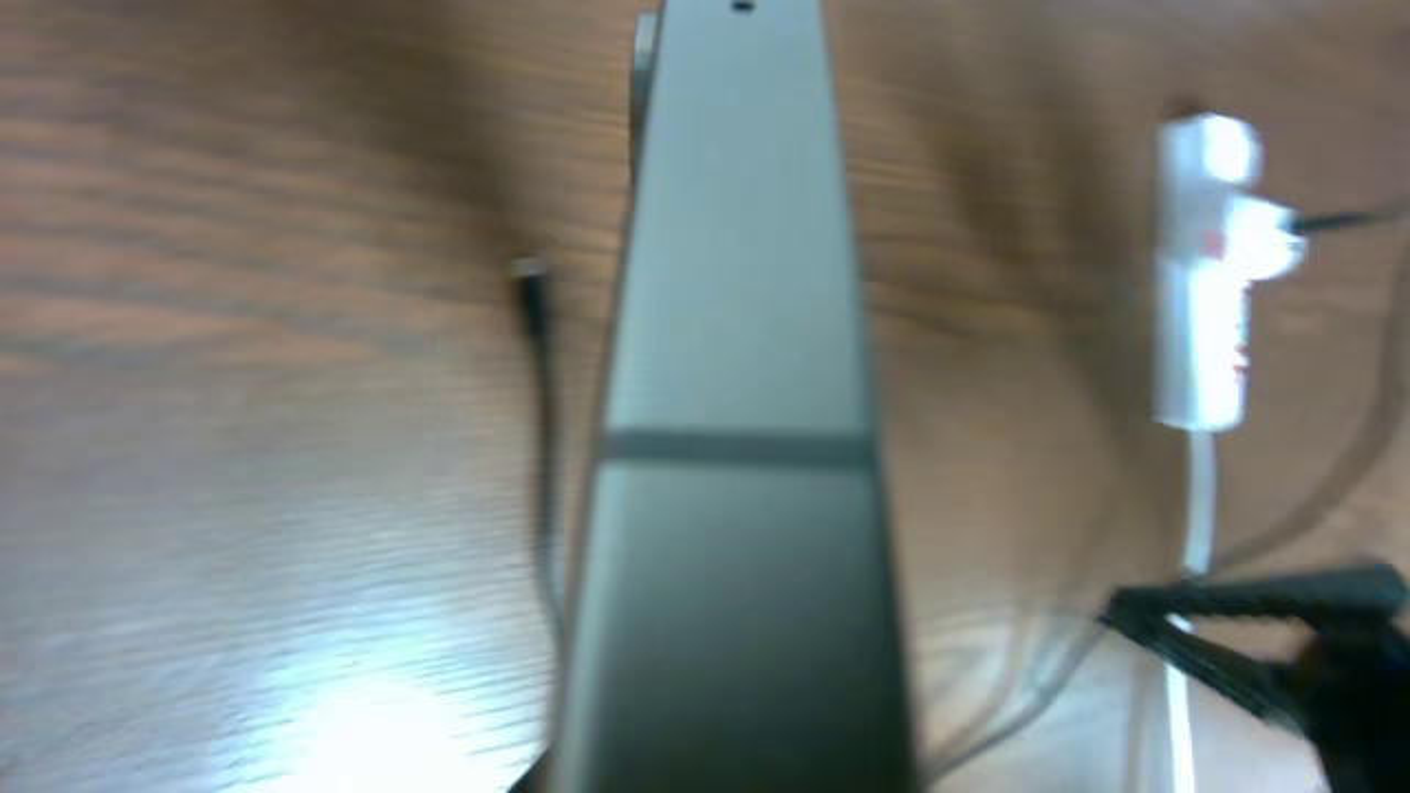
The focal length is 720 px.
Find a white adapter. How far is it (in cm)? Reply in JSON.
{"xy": [1230, 245], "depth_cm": 43.8}
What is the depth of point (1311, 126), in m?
0.580
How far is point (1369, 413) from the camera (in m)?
0.678
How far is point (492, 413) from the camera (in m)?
0.265
